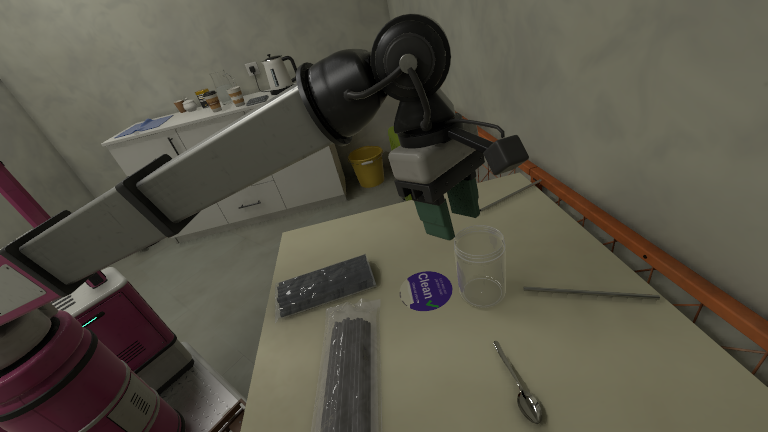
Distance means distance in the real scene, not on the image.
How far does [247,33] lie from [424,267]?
2331 mm

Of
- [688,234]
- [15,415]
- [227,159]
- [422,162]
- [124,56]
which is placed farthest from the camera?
[124,56]

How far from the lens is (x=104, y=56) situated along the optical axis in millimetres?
2280

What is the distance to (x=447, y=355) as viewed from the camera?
1.877 ft

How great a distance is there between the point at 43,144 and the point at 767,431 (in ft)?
12.097

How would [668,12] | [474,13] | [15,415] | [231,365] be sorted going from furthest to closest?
1. [231,365]
2. [474,13]
3. [15,415]
4. [668,12]

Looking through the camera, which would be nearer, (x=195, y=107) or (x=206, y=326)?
(x=206, y=326)

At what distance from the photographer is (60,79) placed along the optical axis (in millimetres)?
2315

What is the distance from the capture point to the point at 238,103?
2184 millimetres

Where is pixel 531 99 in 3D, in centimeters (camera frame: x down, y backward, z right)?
(-33.3, -95.5, 42.1)

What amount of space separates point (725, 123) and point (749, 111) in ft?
0.110

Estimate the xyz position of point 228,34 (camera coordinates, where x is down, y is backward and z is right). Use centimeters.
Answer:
(-125.4, -231.0, -107.4)

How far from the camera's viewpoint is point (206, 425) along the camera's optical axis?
3.538ft

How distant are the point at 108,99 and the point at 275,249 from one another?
1654 millimetres

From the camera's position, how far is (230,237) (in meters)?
2.540

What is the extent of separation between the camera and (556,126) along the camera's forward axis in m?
0.877

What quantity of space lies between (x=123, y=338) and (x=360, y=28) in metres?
2.285

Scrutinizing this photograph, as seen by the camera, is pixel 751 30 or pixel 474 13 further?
pixel 474 13

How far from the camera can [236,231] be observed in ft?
8.520

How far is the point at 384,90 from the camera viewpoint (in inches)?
12.41

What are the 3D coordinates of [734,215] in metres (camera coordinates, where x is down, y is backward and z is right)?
(-0.001, -0.512, 0.537)

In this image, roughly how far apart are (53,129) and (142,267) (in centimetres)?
122.1
